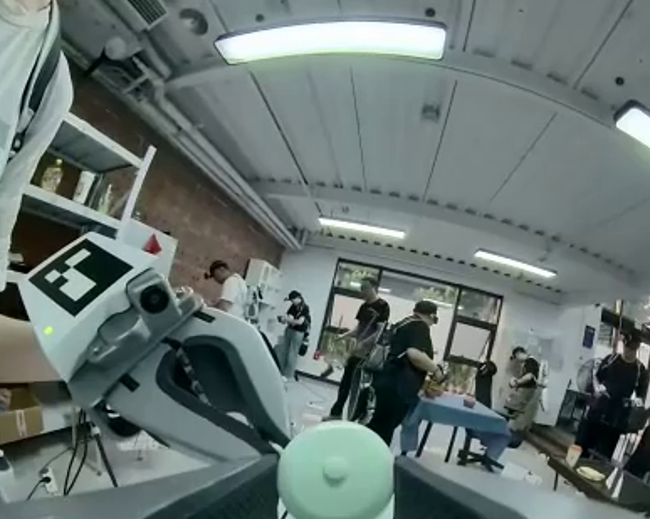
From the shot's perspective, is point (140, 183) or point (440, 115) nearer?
point (140, 183)

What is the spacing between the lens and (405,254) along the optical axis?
4.959 meters

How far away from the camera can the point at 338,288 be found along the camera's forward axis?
5.166 m

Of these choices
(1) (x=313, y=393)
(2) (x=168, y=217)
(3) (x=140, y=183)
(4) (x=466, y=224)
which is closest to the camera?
(3) (x=140, y=183)

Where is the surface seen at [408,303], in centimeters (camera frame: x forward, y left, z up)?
(487.5, -168.3, -82.6)

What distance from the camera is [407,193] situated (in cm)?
313.8

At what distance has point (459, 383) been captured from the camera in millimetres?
4313

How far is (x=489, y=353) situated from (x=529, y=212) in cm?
319.8

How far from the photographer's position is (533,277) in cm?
401.4

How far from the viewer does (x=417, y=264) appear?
4.897 meters

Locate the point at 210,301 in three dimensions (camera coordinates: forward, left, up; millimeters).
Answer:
(3386, 1610, -532)

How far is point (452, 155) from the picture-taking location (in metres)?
2.269

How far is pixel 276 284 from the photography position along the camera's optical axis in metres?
4.655

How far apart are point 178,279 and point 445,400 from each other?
308.4 cm

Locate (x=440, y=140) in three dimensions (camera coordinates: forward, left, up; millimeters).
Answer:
(2151, -994, 1098)

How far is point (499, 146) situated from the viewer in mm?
1926

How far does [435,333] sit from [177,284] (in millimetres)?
4556

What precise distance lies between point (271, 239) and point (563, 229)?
15.234 feet

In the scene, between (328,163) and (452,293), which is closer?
(328,163)

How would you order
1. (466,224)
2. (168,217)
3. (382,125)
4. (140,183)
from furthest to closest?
(466,224) → (168,217) → (382,125) → (140,183)

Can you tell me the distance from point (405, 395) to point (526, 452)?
2.963 metres

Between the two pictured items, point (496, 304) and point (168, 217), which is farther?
point (496, 304)

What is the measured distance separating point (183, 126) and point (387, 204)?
2.358 metres
